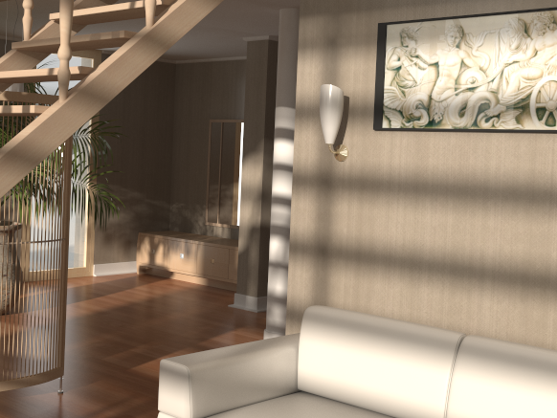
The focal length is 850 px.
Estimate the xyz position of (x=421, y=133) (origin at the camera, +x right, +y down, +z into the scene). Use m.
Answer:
(0.63, -0.33, 3.77)

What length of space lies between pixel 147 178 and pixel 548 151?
6563mm

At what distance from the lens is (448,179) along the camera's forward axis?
369 cm

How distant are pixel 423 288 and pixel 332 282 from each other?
49 centimetres

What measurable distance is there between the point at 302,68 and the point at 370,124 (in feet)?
1.64

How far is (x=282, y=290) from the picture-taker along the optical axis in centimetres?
600

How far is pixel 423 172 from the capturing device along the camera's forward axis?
377cm

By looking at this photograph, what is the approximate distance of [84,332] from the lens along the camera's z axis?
625 centimetres

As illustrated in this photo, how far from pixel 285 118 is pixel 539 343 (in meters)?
2.90

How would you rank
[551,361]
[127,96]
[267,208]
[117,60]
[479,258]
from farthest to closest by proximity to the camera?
[127,96] > [267,208] > [479,258] > [117,60] > [551,361]

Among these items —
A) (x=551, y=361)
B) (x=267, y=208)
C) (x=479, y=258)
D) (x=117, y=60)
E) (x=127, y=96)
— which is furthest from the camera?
(x=127, y=96)

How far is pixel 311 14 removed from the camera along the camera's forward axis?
13.6ft

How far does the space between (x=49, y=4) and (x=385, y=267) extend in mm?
3489

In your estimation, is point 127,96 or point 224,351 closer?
point 224,351

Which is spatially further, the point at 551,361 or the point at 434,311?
the point at 434,311

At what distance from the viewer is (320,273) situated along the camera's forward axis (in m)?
4.15

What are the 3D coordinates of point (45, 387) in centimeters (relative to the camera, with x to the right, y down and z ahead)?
(-132, 101, 478)

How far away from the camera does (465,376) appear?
3130mm

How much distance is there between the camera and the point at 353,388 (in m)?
3.41

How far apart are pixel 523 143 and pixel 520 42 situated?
403mm

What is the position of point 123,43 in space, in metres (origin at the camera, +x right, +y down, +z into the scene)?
(-0.68, -0.73, 3.66)

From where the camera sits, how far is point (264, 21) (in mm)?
6512
